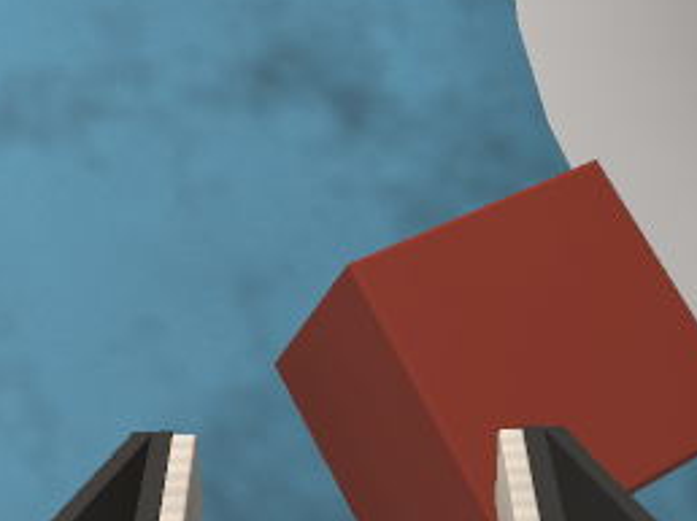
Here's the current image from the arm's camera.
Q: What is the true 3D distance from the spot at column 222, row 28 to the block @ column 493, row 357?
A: ~99 mm
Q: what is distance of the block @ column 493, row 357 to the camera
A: ~196 mm
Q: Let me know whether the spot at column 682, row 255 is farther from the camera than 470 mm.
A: Nope
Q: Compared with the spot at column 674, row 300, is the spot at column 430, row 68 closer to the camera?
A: Nope
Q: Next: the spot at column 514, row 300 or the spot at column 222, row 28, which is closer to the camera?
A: The spot at column 514, row 300
